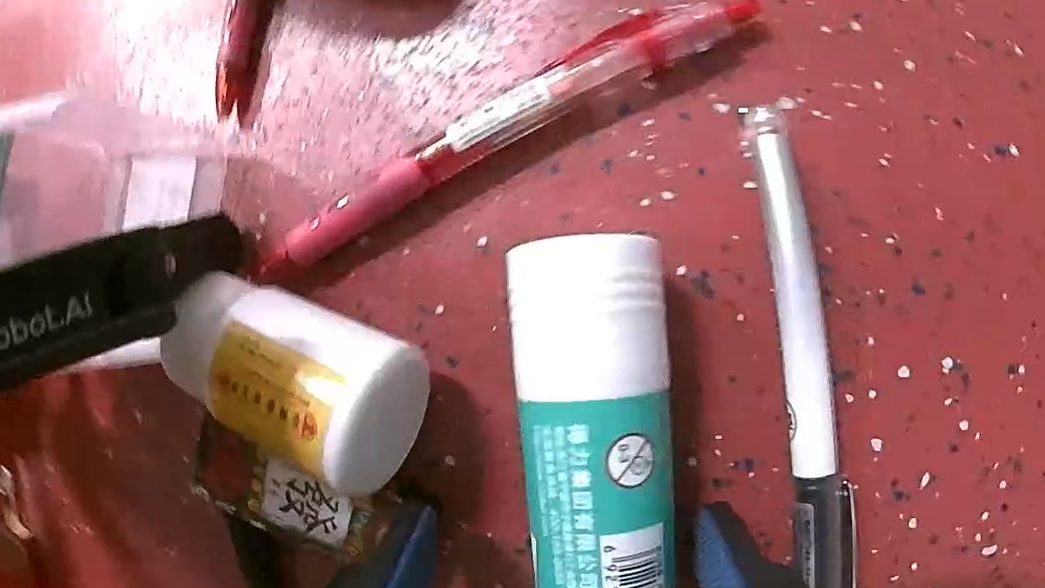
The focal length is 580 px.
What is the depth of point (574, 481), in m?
0.10
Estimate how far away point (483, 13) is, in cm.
13.0
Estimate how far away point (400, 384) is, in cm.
11.7
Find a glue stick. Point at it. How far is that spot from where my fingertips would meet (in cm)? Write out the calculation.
Where the fingertips would meet: at (564, 521), depth ≈ 12.9 cm
Glue stick: at (596, 474), depth ≈ 10.3 cm
Ahead = object depth - fingertip depth = 10.3 - 12.9 = -2.6 cm
Right of the fingertips ≈ 0.5 cm
Down from the fingertips ≈ -1.6 cm
Distance = √(ahead² + right² + down²) = √((-2.6)² + 0.5² + (-1.6)²) = 3.1 cm
